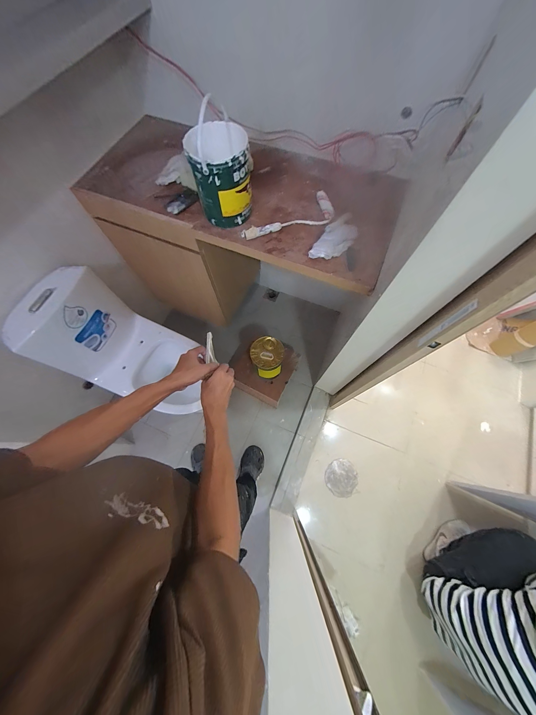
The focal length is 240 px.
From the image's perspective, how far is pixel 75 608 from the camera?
0.18 m

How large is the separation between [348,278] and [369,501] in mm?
1152

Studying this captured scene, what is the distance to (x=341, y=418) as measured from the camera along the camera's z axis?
4.565ft

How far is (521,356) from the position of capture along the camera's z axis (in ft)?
4.63

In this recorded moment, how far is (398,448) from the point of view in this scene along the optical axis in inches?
50.65

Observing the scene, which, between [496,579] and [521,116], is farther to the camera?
[496,579]

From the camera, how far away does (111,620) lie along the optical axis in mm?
182

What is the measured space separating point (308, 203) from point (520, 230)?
0.60 m

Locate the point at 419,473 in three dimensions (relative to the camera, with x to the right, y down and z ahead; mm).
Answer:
(789, 604, 1239)

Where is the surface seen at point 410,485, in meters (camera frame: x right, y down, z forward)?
(0.736, 0.663, 1.231)

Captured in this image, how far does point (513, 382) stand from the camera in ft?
4.60

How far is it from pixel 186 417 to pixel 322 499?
873 millimetres

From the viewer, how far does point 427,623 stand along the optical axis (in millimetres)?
1034

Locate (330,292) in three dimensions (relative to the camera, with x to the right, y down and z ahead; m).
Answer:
(0.432, -0.455, 1.657)

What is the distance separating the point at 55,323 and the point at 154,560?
0.87 metres

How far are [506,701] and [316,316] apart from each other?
5.231 feet

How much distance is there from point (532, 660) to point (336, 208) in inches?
59.69

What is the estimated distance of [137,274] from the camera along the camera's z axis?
1244 mm

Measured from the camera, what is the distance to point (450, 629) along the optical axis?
2.787 feet

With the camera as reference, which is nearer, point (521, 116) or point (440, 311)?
point (521, 116)

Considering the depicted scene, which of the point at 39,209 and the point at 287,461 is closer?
the point at 39,209

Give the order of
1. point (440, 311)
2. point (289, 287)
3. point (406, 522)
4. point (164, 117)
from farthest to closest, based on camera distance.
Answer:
1. point (289, 287)
2. point (406, 522)
3. point (164, 117)
4. point (440, 311)

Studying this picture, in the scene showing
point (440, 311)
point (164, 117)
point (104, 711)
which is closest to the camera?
point (104, 711)
